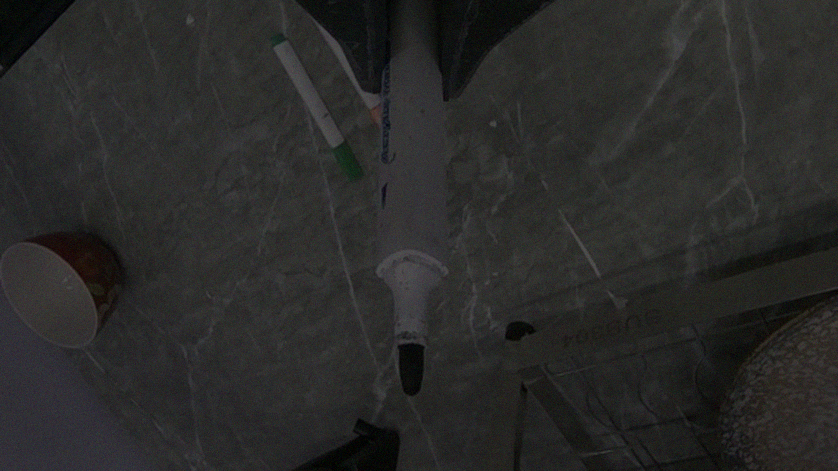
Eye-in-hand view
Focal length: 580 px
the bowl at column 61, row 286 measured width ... 10.7 centimeters
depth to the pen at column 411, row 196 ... 9.9 centimeters
